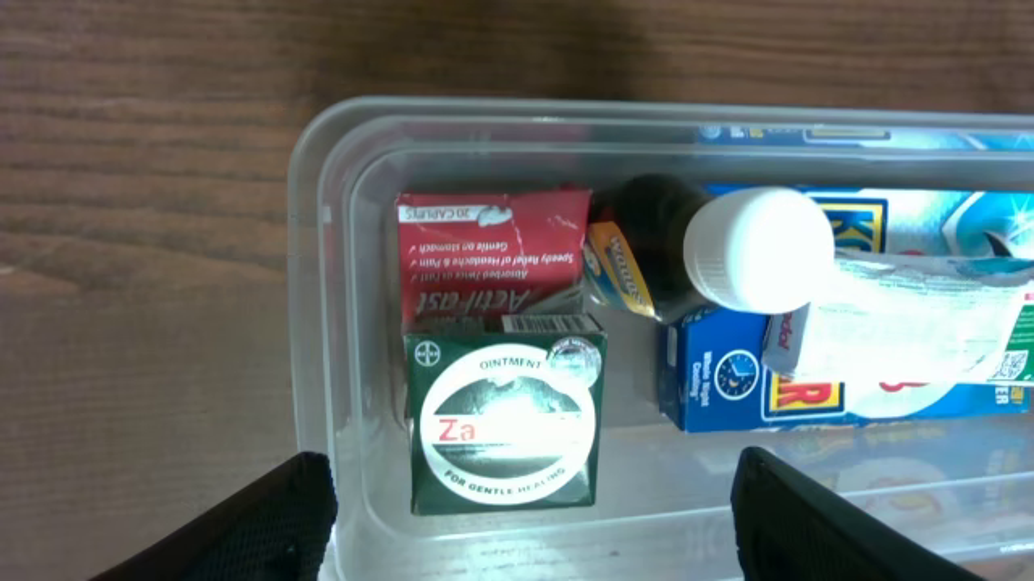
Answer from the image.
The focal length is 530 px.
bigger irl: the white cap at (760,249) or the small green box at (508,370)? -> the small green box
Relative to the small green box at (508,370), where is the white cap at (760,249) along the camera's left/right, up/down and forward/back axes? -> 5.9 cm right / 3.4 cm up / 4.3 cm back
